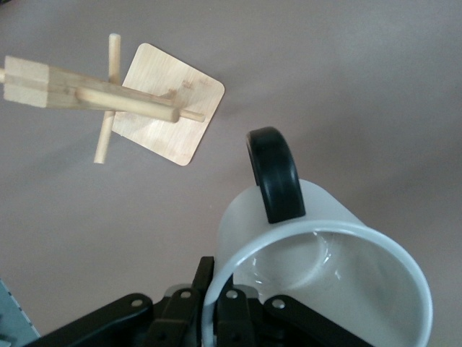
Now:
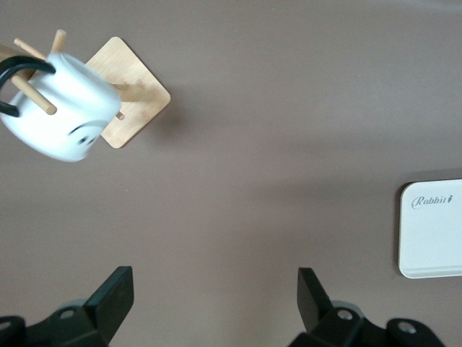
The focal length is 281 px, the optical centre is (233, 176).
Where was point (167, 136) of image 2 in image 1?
[235, 131]
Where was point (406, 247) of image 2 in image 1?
out of view
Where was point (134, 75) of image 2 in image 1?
[177, 78]
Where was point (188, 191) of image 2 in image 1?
hidden
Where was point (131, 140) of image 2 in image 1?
[198, 150]
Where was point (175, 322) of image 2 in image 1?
hidden
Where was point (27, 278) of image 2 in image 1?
hidden
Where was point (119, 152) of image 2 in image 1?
[189, 169]
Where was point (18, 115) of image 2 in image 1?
moved
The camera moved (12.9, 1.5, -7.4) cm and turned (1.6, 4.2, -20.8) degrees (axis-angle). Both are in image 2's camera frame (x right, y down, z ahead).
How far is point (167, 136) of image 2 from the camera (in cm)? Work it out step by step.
Match in image 1: (235, 131)
Lens distortion: small
Without the rotation = (235, 131) rotated by (-1.6, -4.2, 20.8) degrees = (229, 139)
Parallax in x = 229 - 167 = 62 px
Pixels from centre = 229 - 233 = -4 px
Depth = (focal length * move right - pixels from centre * move ahead) / parallax = (281 * 12.9 - (-4) * (-7.4)) / 62 = (3624.9 - 29.6) / 62 = 3595.3 / 62 = 58.0 cm
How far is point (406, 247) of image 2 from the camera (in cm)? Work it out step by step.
Match in image 1: out of view, so can't triangulate
Estimated depth: about 61.6 cm
